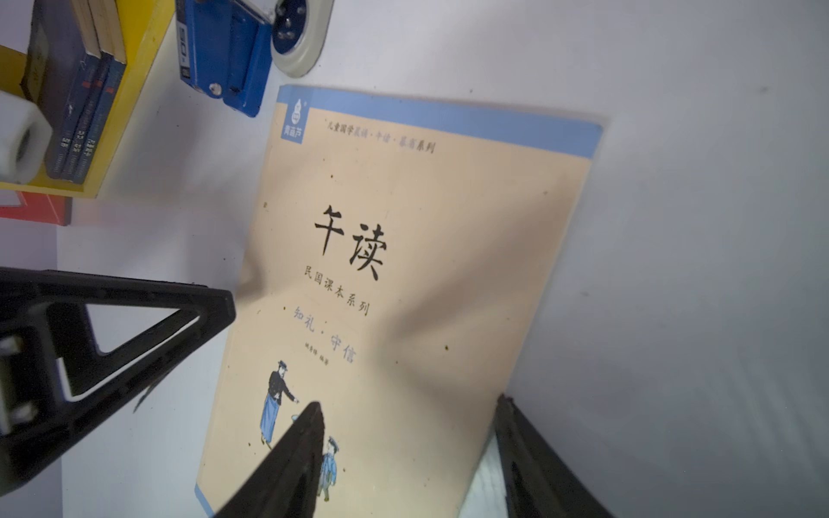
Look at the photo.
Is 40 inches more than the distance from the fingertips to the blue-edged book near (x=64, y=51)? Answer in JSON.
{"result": true}

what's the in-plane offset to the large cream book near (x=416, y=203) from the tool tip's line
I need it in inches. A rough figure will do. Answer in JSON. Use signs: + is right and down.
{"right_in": 0, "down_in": -2}

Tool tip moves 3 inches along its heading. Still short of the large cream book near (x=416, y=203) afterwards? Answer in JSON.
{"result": false}

